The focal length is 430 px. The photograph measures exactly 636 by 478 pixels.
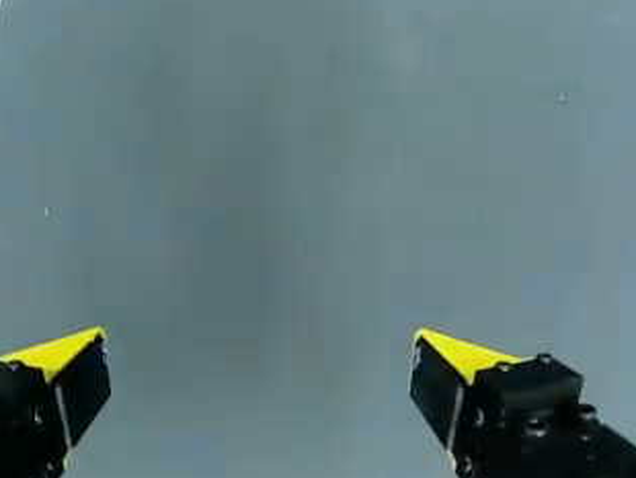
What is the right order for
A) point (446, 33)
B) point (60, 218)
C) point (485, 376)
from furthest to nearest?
point (446, 33), point (60, 218), point (485, 376)

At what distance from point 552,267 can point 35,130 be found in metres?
0.38

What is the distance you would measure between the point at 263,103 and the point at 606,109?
0.29 meters

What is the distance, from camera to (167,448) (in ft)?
0.87

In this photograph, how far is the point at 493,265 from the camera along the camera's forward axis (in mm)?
292

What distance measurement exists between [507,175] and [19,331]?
0.35m

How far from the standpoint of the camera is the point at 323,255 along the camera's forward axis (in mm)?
266

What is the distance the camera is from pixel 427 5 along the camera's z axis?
0.26 metres

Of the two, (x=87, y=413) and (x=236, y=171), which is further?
(x=236, y=171)

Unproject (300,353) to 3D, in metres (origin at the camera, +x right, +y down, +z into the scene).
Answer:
(-0.010, 0.074, 0.273)

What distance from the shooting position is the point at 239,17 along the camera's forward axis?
0.774 ft

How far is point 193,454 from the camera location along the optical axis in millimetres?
270

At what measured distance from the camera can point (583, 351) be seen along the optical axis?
32.8 cm

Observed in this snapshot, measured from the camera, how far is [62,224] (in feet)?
0.77

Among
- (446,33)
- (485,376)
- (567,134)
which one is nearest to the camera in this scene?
(485,376)

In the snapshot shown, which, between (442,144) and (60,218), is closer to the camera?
(60,218)

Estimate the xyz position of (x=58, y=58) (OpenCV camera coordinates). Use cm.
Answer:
(-16.2, -11.1, 21.8)

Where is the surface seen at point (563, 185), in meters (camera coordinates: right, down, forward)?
(0.193, -0.033, 0.297)

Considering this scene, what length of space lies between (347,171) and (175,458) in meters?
0.23

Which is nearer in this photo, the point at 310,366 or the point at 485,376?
the point at 485,376

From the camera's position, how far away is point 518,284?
0.30 metres

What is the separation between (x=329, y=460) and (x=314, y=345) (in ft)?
0.32

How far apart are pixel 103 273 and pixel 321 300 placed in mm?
136
